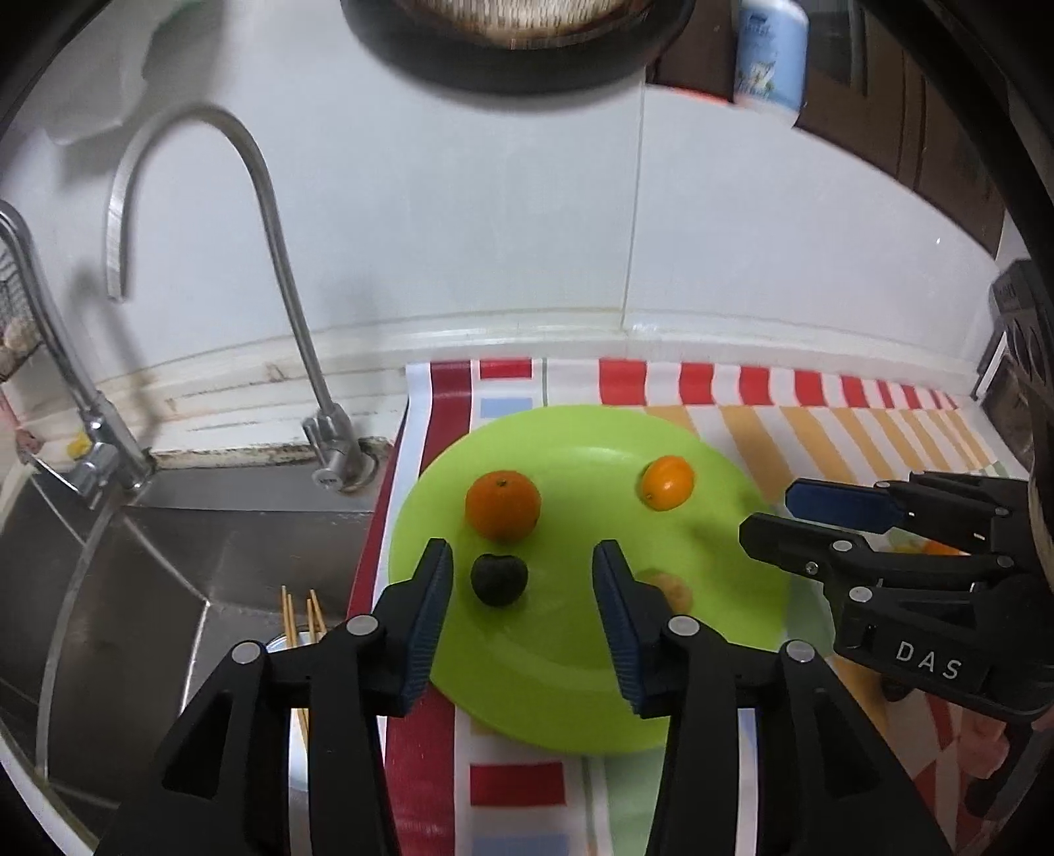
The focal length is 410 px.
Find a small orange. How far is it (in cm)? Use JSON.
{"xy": [667, 482], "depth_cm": 22.5}
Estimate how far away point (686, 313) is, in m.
0.317
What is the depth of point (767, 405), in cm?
32.3
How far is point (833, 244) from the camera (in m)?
0.258
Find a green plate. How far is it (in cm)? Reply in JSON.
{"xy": [580, 692], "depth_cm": 15.8}
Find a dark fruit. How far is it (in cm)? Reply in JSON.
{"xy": [499, 578], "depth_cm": 18.7}
